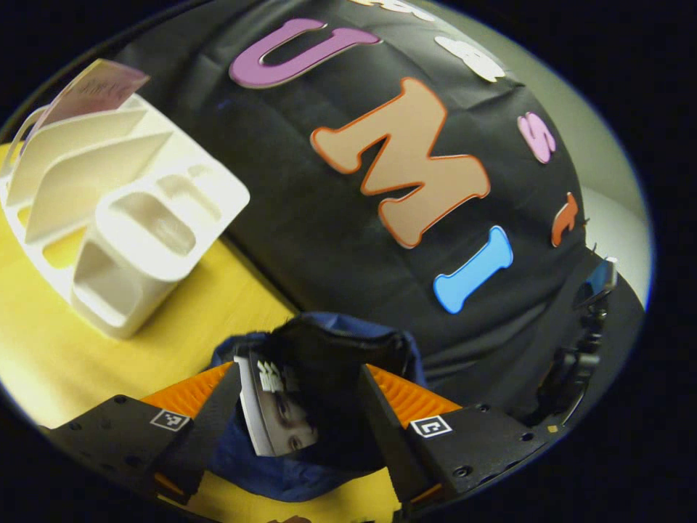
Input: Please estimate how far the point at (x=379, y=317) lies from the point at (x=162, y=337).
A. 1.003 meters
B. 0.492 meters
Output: B
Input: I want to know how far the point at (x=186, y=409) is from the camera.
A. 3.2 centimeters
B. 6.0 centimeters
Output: B
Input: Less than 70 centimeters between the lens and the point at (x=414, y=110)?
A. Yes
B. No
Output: A
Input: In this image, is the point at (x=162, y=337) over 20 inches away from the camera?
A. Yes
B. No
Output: B
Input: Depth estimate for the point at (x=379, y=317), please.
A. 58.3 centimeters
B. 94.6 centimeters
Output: A
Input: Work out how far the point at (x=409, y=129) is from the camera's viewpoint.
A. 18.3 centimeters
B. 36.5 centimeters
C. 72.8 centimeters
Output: B
